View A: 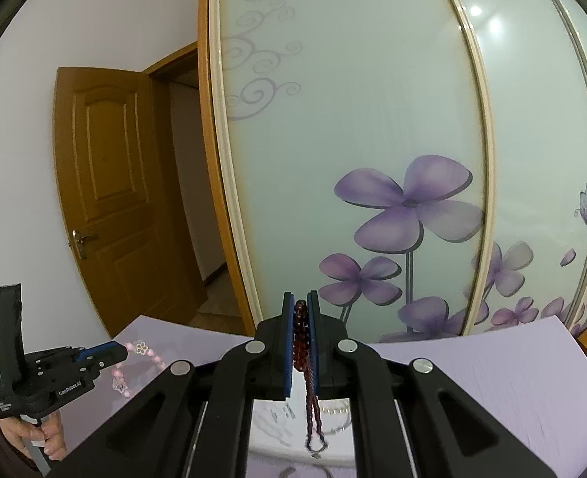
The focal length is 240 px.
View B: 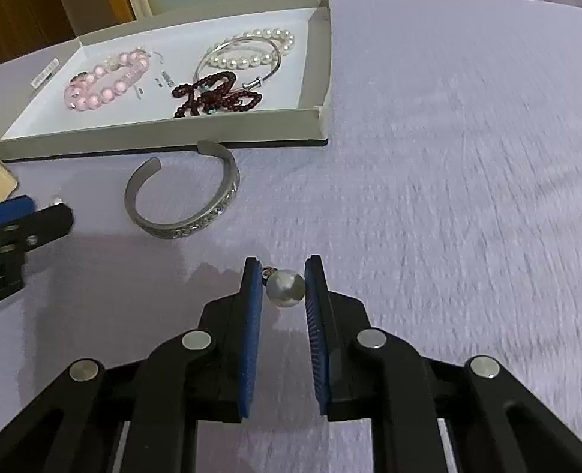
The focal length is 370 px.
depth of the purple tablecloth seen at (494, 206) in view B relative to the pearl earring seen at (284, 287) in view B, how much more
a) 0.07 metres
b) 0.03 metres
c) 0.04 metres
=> c
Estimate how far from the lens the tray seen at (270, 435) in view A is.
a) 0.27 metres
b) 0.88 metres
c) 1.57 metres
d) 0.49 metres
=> a
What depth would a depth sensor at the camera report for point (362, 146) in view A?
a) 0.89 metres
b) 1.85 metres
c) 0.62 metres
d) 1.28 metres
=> c
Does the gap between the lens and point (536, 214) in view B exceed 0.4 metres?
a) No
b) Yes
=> a
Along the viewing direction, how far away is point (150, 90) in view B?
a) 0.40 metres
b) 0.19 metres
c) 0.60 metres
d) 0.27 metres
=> d
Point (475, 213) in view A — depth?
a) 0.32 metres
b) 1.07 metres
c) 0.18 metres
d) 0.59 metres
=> d
